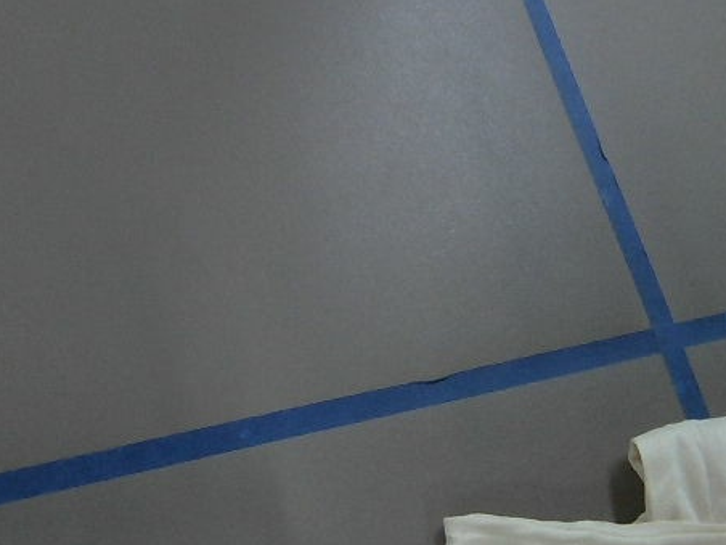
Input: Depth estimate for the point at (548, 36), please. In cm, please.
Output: Around 33.5cm
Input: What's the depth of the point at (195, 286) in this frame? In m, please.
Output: Around 0.273m
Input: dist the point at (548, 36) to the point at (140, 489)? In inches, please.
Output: Around 9.9in
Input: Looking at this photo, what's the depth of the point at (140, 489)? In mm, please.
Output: Around 247mm
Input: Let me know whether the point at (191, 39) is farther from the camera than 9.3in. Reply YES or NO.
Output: YES
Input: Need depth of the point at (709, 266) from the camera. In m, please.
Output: Around 0.307m
